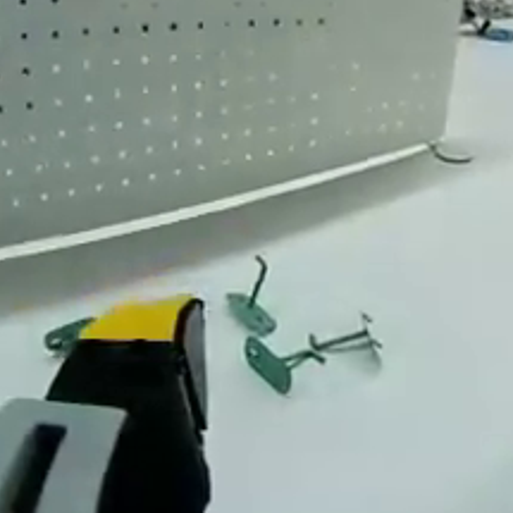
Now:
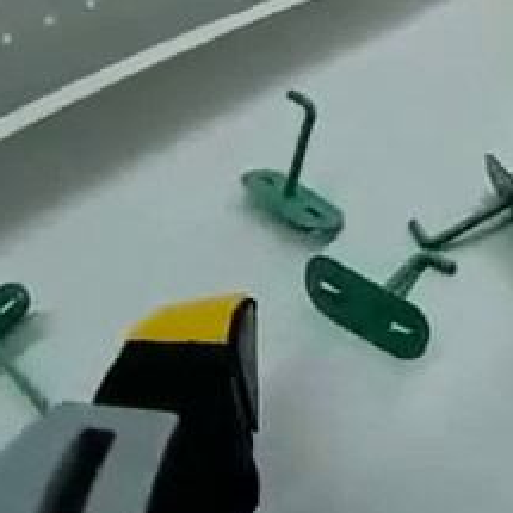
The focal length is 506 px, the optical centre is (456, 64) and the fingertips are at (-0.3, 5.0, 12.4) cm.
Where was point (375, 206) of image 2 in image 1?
[302, 326]
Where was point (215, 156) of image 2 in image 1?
[203, 283]
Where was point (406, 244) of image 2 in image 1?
[305, 345]
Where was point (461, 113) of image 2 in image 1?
[389, 288]
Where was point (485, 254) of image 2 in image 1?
[348, 361]
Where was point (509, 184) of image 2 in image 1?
[367, 324]
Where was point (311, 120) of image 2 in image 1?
[264, 271]
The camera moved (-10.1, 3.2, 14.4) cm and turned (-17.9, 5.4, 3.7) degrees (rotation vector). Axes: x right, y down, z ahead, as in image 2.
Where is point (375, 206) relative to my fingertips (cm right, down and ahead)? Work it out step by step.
Same point in image 1: (302, 326)
Lens distortion: too large to triangulate
Estimated depth ≈ 19.3 cm
Right of the camera ≈ -3.2 cm
Down from the camera ≈ 5.6 cm
Offset = (right, down, depth) - fingertips = (-3.2, 5.6, 19.3) - (-0.3, 5.0, 12.4) = (-2.9, 0.6, 6.9) cm
Is that point where the fingertips would close? no
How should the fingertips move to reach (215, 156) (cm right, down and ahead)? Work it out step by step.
Same point in image 1: (203, 283)
Lens distortion: too large to triangulate
Estimated depth ≈ 20.4 cm
Right of the camera ≈ -10.7 cm
Down from the camera ≈ 4.1 cm
Offset = (right, down, depth) - fingertips = (-10.7, 4.1, 20.4) - (-0.3, 5.0, 12.4) = (-10.4, -0.9, 8.0) cm
Is that point where the fingertips would close? no
